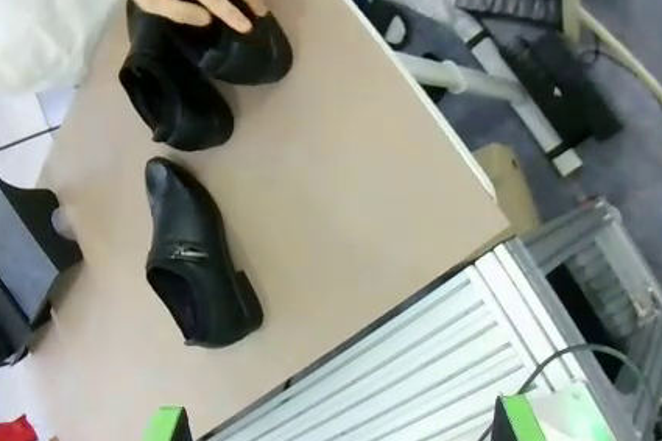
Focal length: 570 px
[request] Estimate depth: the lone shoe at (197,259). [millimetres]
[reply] around 658 millimetres
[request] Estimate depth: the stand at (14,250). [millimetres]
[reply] around 954 millimetres
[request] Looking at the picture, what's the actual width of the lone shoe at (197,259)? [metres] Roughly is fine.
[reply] around 0.11 metres
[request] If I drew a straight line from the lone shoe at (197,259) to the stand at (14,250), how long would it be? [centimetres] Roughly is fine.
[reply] around 53 centimetres
